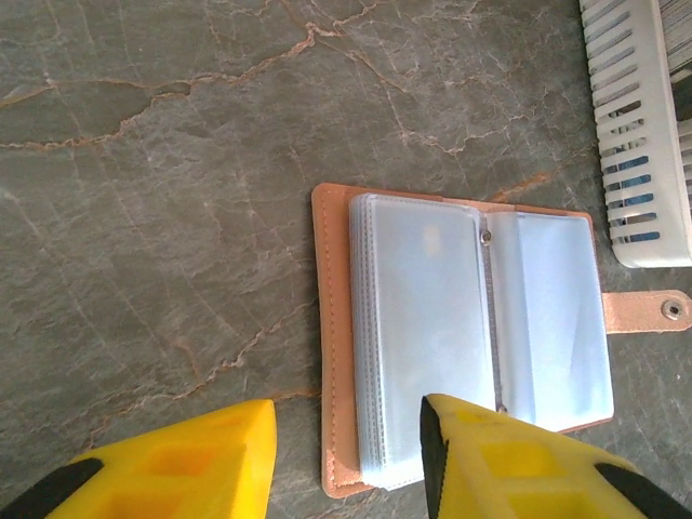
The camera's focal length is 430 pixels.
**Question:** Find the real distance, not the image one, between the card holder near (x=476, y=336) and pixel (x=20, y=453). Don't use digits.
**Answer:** Fifteen centimetres.

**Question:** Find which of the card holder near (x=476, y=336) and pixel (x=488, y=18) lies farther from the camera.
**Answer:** Pixel (x=488, y=18).

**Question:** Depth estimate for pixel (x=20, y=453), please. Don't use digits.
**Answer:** Ten centimetres.

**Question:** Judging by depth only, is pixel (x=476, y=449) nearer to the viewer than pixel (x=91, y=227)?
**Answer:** Yes.

